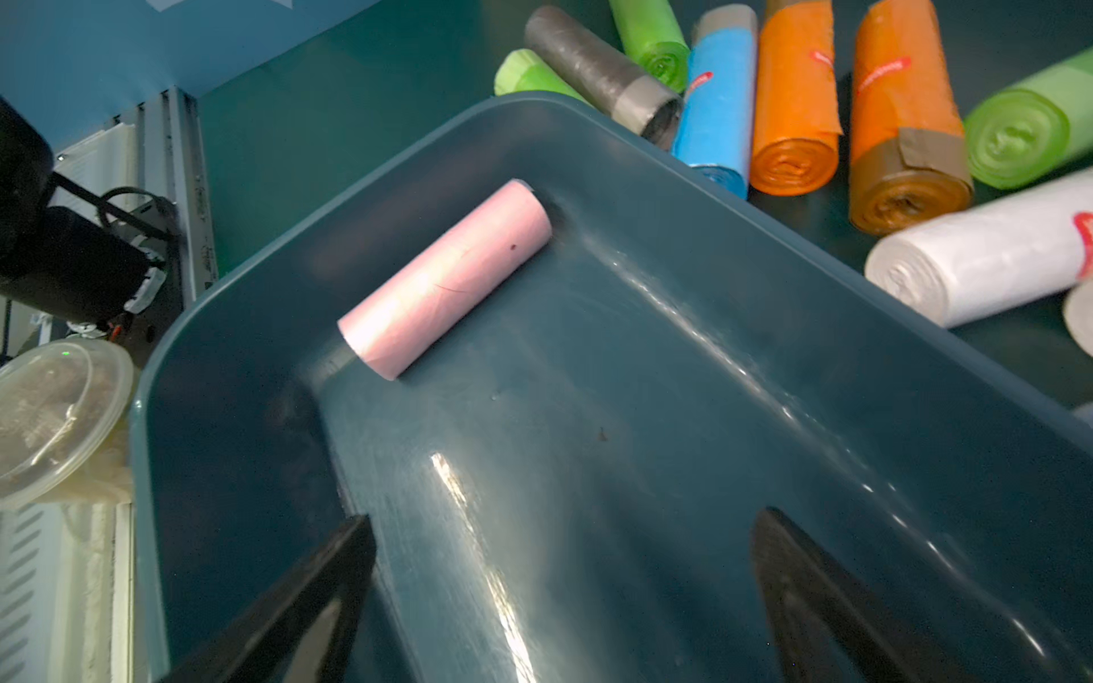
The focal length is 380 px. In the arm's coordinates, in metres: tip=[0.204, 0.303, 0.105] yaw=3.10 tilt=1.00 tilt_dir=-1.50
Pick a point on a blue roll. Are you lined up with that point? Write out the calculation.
Blue roll: pixel (711, 145)
Spot straight below the gripper: (589, 554)
Error right in the picture ≈ 0.081 m
Error up in the picture ≈ 0.193 m
Picture right, in the arm's axes = (cos(yaw), sin(yaw)) = (cos(3.10), sin(3.10)) = (-0.999, 0.042)
Picture up, in the arm's axes = (-sin(yaw), cos(yaw)) = (-0.042, -0.999)
Move = error right * picture right + error up * picture up = 0.081 * (-0.999, 0.042) + 0.193 * (-0.042, -0.999) = (-0.089, -0.189) m
Goal = tip + move = (0.204, 0.303) + (-0.089, -0.189) = (0.115, 0.114) m
Distance to move = sqrt((-0.089)^2 + (-0.189)^2) = 0.209 m
Lined up (within 0.02 m)? 0.209 >= 0.02, so no
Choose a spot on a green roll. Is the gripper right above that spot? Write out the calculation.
Green roll: pixel (646, 24)
Spot straight below the gripper: (589, 554)
Error right in the picture ≈ 0.059 m
Error up in the picture ≈ 0.316 m
Picture right, in the arm's axes = (cos(yaw), sin(yaw)) = (cos(3.10), sin(3.10)) = (-0.999, 0.042)
Picture up, in the arm's axes = (-sin(yaw), cos(yaw)) = (-0.042, -0.999)
Move = error right * picture right + error up * picture up = 0.059 * (-0.999, 0.042) + 0.316 * (-0.042, -0.999) = (-0.072, -0.313) m
Goal = tip + move = (0.204, 0.303) + (-0.072, -0.313) = (0.132, -0.010) m
Distance to move = sqrt((-0.072)^2 + (-0.313)^2) = 0.321 m
Lined up (within 0.02 m)? 0.321 >= 0.02, so no
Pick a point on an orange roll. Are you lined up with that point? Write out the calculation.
Orange roll: pixel (794, 148)
Spot straight below the gripper: (589, 554)
Error right in the picture ≈ 0.127 m
Error up in the picture ≈ 0.189 m
Picture right, in the arm's axes = (cos(yaw), sin(yaw)) = (cos(3.10), sin(3.10)) = (-0.999, 0.042)
Picture up, in the arm's axes = (-sin(yaw), cos(yaw)) = (-0.042, -0.999)
Move = error right * picture right + error up * picture up = 0.127 * (-0.999, 0.042) + 0.189 * (-0.042, -0.999) = (-0.135, -0.183) m
Goal = tip + move = (0.204, 0.303) + (-0.135, -0.183) = (0.069, 0.120) m
Distance to move = sqrt((-0.135)^2 + (-0.183)^2) = 0.227 m
Lined up (within 0.02 m)? 0.227 >= 0.02, so no
